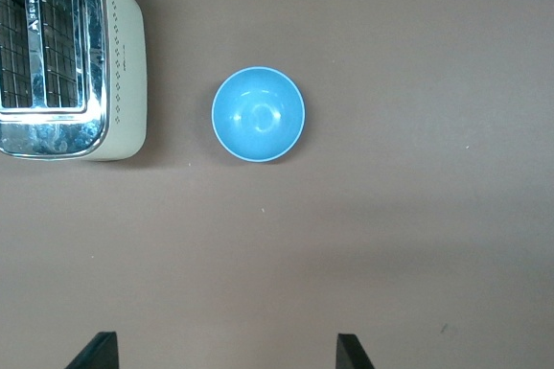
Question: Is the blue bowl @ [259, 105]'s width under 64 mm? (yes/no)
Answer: No.

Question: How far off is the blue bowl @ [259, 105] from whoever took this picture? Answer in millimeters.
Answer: About 578 mm.

